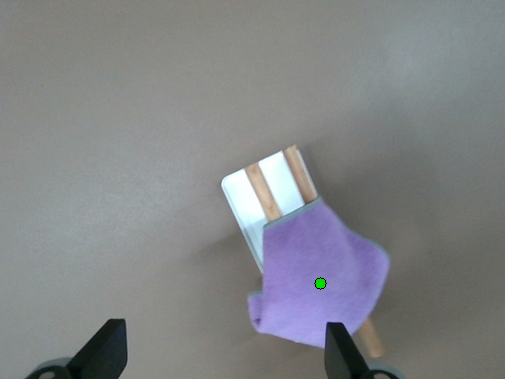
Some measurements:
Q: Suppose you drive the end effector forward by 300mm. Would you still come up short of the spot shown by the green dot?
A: no
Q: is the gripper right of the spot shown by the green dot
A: no
